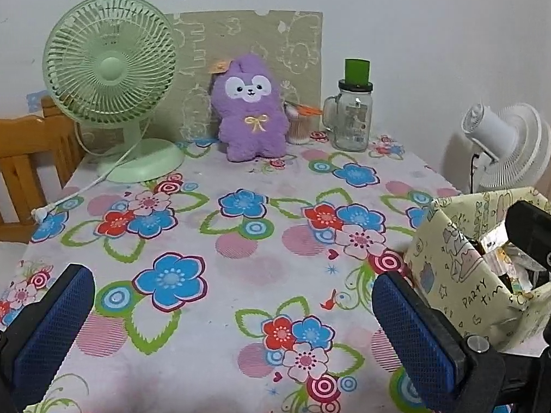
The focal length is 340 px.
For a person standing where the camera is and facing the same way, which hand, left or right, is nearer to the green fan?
Left

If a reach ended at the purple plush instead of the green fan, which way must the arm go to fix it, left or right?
Left

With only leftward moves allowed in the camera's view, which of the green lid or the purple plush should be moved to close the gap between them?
The green lid

